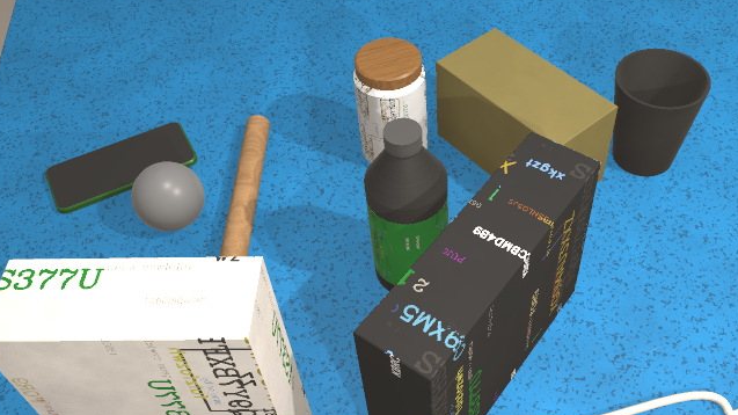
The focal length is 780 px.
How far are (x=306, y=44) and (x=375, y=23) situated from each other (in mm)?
91

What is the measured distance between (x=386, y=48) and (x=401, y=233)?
20.3cm

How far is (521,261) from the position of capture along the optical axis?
51.3cm

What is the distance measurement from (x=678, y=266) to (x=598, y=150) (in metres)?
0.131

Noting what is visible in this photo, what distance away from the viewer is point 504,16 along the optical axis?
3.163 ft

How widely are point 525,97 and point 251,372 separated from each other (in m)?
0.390

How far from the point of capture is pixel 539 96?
0.718 m

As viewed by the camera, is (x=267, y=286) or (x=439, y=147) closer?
(x=267, y=286)

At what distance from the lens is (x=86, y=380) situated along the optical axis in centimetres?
47.4

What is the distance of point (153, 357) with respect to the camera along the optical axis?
45.0 cm

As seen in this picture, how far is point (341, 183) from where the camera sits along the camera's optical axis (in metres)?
0.801

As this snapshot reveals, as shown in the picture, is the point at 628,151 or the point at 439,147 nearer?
the point at 628,151

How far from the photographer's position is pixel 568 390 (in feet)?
2.064

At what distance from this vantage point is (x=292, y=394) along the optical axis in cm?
54.8

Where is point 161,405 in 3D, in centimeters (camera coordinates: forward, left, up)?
(49.5, 12.9, -12.3)

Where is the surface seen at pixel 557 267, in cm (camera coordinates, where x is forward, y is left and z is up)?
(59.9, -14.7, -4.6)

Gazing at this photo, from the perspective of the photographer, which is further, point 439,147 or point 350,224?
point 439,147
